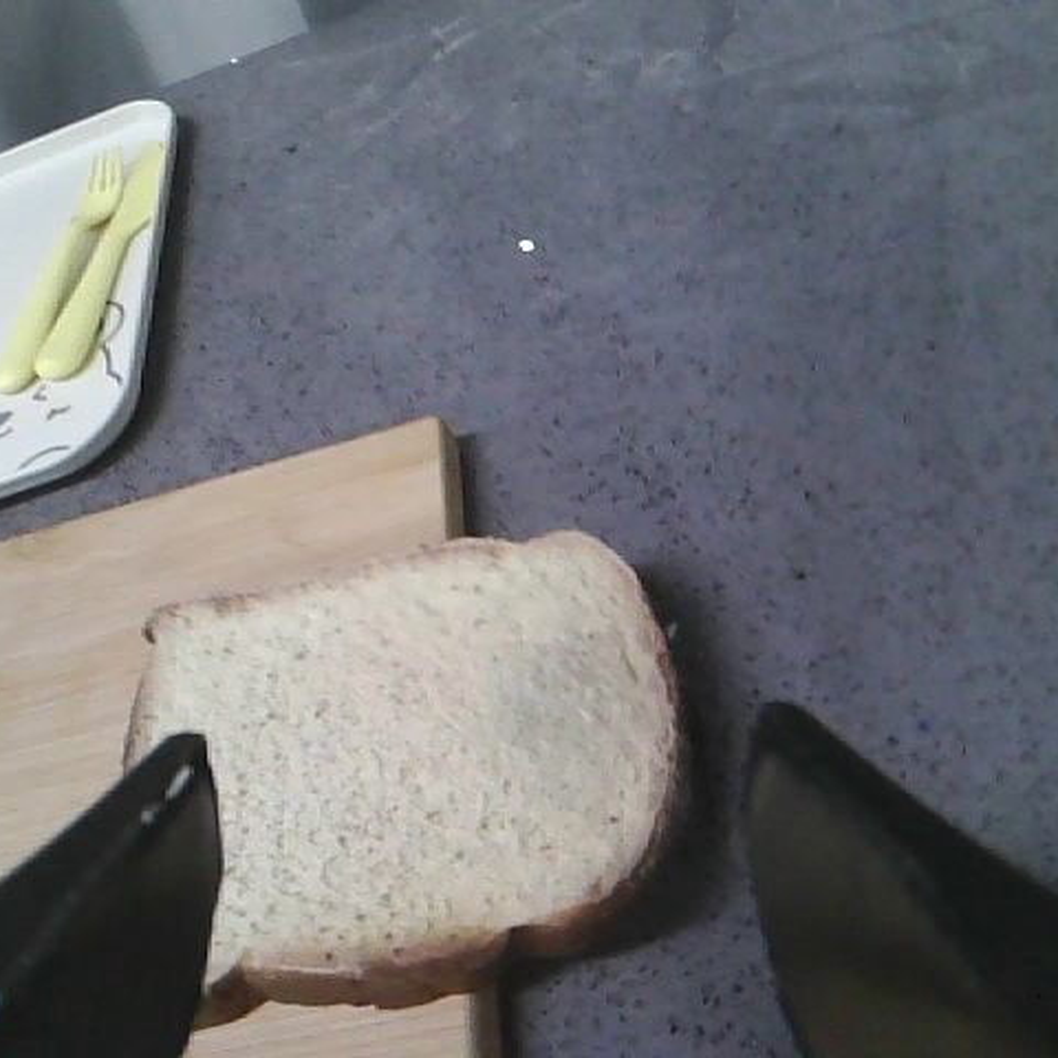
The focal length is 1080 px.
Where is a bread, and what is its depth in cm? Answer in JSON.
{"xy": [439, 726], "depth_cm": 24.5}
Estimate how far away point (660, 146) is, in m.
0.411
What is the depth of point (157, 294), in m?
0.464
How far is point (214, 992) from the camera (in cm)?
22.6
